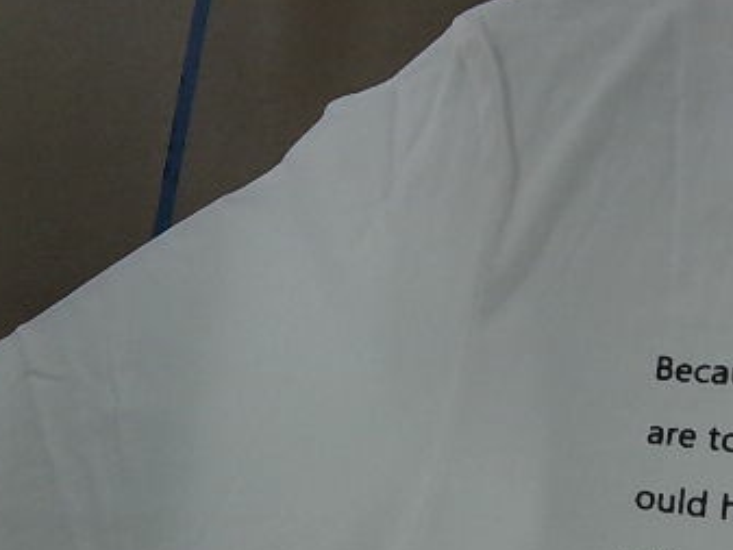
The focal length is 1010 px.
The camera's distance to the surface at 520,325 comes out to 0.378 m.
From the viewpoint of this photo, the surface at 444,303 is 0.399 m away.
The photo places the surface at 275,161 at a depth of 0.470 m.
The z-distance from the camera to the surface at 305,207 is 0.452 m.
The z-distance from the camera to the surface at 18,307 is 0.539 m.
The surface at 449,316 lies at roughly 0.396 m from the camera.
The distance from the surface at 18,307 to the surface at 444,303 is 0.249 m.
